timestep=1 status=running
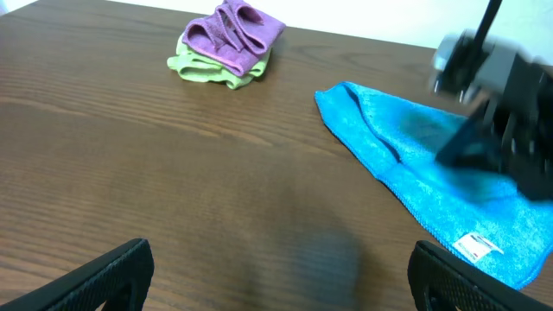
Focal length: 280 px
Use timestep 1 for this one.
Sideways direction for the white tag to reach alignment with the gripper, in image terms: left.
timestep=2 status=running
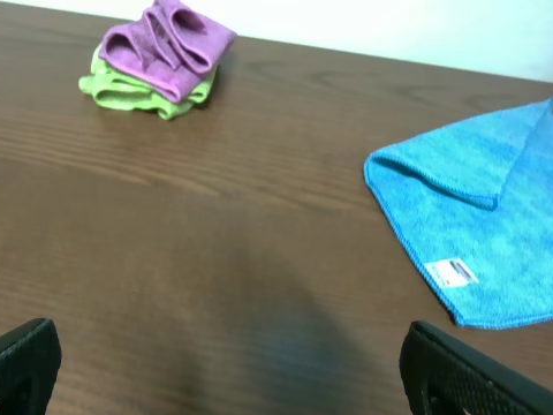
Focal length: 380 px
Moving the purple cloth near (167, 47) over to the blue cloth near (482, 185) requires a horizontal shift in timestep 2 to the right.
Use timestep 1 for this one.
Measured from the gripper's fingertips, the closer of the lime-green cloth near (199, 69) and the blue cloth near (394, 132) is the blue cloth.
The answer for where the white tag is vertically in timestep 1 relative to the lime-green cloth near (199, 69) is down.
